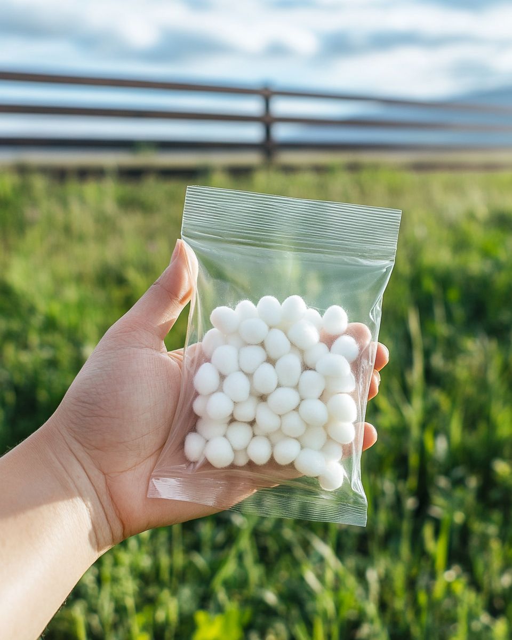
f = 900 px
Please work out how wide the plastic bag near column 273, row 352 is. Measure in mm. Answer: About 89 millimeters.
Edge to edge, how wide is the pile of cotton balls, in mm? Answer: About 78 millimeters.
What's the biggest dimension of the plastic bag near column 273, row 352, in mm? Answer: About 151 millimeters.
